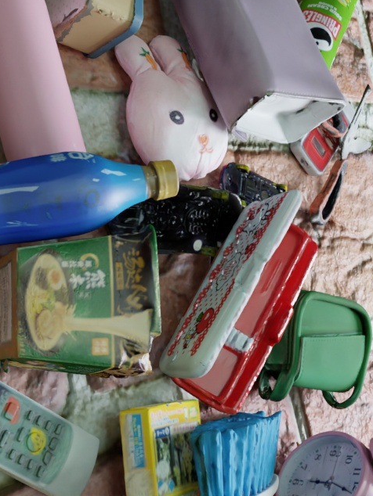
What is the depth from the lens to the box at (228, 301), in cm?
65.9
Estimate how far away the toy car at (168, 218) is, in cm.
67.9
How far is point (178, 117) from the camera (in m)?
0.681
